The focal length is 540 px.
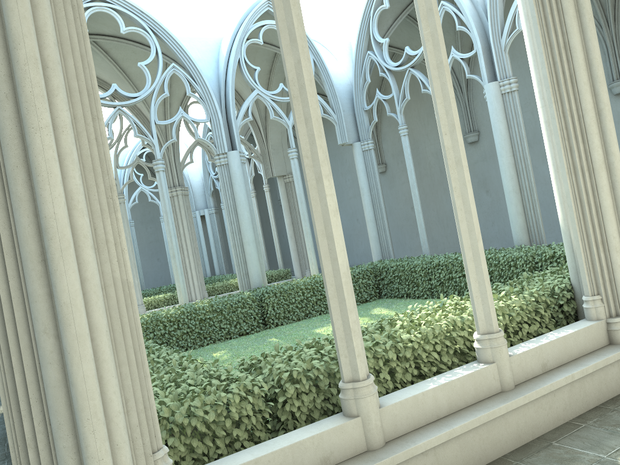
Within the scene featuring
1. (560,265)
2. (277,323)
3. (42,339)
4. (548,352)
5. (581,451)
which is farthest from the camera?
(277,323)

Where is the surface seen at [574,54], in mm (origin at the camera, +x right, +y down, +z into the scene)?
(2388, -1606, 4852)

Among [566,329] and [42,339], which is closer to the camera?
[42,339]

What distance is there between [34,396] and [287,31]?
2.62 m

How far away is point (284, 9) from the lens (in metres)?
3.57

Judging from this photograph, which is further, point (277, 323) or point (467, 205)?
point (277, 323)

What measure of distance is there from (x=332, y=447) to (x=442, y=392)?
3.14ft

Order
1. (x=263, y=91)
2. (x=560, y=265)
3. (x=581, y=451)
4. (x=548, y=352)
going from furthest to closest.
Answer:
(x=263, y=91), (x=560, y=265), (x=548, y=352), (x=581, y=451)

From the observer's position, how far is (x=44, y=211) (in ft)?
8.24

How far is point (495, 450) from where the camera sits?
381cm

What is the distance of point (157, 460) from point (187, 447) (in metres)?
0.62

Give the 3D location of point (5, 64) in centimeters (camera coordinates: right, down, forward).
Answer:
(-145, -80, 256)

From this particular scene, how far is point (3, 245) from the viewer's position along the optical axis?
2.57 metres

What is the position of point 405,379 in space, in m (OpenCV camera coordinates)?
(0.75, 1.15, 4.18)

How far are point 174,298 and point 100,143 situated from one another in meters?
14.1

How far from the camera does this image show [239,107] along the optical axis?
17.7 m

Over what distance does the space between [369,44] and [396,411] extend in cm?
1205

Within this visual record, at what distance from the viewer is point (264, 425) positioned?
3.72 metres

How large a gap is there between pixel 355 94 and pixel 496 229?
19.8ft

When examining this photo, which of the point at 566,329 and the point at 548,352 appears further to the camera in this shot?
the point at 566,329

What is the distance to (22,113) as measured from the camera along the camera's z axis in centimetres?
253

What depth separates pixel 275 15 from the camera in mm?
3592

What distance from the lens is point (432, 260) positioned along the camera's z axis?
11.1m
